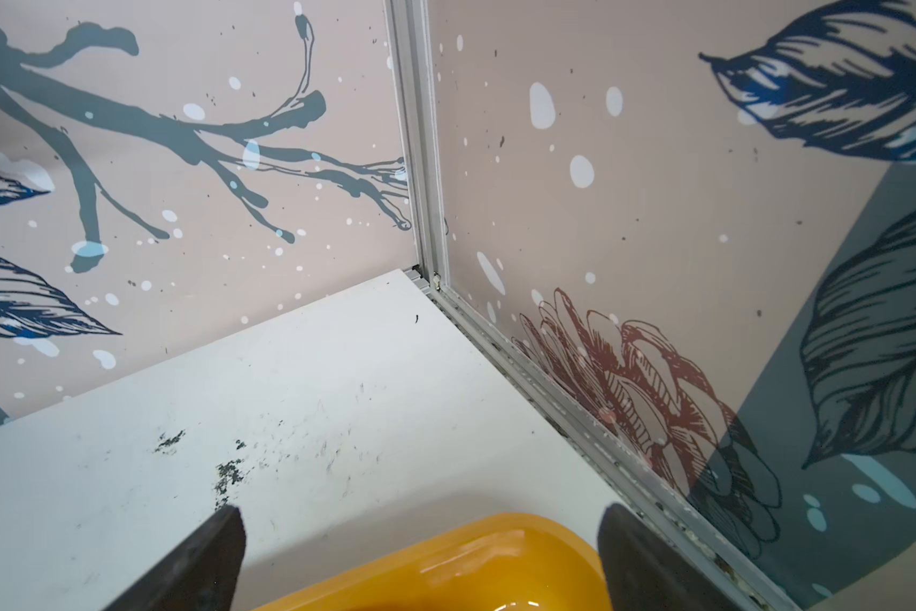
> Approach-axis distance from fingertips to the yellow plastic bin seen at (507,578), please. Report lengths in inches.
2.8
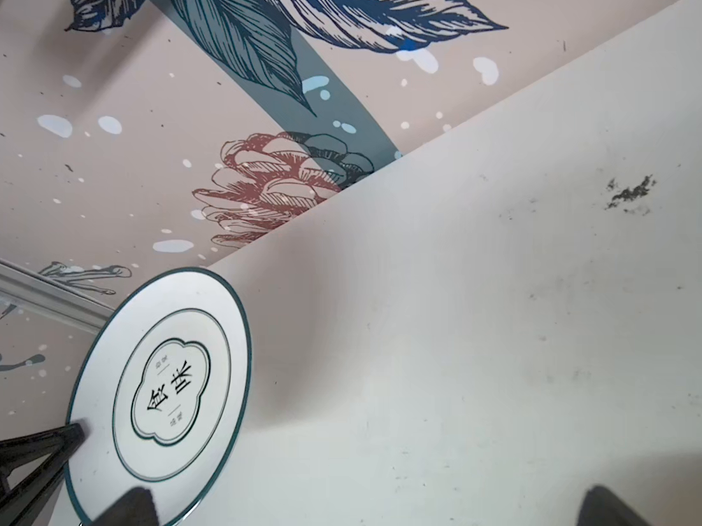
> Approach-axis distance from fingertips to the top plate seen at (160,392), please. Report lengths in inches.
7.4
